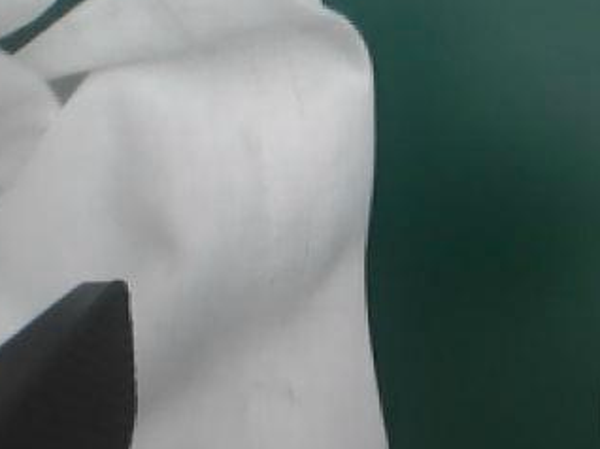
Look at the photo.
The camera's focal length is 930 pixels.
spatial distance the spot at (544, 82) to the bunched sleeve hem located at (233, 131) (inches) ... 2.4
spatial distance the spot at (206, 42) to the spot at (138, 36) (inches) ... 0.5
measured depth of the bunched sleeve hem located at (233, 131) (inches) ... 6.5
